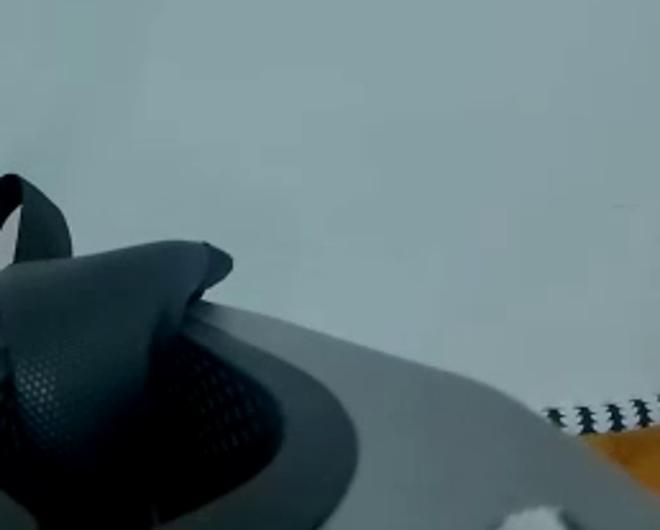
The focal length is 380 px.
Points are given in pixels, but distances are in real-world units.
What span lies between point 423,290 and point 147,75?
22.54 inches

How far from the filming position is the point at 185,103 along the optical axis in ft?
1.83

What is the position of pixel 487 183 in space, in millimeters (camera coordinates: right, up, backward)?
(239, 108, -618)

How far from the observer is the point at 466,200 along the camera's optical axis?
0.63 m

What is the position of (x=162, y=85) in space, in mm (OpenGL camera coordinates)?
(-255, 283, -541)

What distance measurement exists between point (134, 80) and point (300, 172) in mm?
320

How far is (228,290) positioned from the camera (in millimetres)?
697

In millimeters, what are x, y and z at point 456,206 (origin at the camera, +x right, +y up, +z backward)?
(192, 80, -631)

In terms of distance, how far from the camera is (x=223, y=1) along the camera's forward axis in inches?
19.22

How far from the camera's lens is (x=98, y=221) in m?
0.64

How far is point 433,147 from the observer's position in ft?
1.96

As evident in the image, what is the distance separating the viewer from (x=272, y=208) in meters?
0.63

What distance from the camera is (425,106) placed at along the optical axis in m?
0.57

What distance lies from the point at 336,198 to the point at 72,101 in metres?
0.50

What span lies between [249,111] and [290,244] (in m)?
0.23

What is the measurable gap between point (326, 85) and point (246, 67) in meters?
0.12

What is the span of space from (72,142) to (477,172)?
684 millimetres

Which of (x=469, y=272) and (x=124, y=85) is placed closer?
(x=124, y=85)

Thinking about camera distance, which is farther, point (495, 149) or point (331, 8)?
point (495, 149)

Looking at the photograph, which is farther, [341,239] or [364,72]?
[341,239]

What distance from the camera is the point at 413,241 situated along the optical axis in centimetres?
65.3
